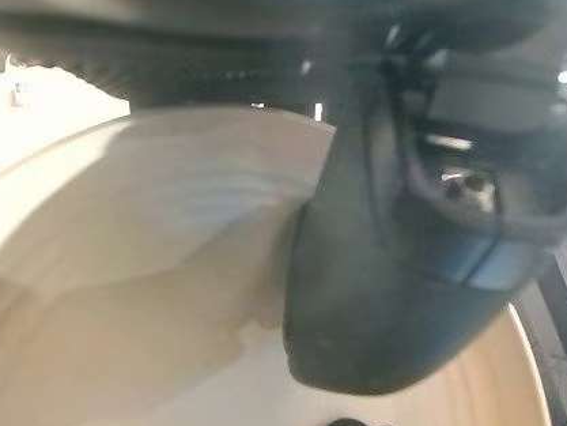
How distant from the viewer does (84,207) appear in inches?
3.13

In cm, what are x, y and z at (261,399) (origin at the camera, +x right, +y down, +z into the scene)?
(-0.5, 4.7, 10.3)

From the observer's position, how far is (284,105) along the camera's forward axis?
0.293 ft

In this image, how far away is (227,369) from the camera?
0.335ft

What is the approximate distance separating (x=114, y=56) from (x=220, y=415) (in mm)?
82

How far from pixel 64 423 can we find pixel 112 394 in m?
0.010

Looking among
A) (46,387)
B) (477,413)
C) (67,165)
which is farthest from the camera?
(477,413)

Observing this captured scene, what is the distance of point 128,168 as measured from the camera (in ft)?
0.273

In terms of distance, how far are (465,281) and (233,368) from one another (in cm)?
6.9

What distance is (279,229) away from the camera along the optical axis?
10.3cm

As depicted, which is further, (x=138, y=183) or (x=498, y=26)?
(x=138, y=183)

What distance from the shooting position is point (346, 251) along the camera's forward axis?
0.221 feet

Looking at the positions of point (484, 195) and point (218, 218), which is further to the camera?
point (218, 218)

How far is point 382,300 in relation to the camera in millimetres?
68

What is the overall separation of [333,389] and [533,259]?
0.170 feet

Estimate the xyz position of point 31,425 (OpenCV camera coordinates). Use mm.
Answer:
(-52, 44, 84)

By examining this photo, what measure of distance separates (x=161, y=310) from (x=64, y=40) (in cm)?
6.3

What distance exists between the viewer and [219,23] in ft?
0.208

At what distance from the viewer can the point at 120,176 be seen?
0.271 ft

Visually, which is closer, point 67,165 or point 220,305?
point 67,165

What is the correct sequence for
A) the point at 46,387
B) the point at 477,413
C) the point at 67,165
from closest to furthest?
the point at 67,165
the point at 46,387
the point at 477,413

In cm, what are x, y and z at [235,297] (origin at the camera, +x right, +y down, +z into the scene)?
(-1.2, 2.1, 10.3)
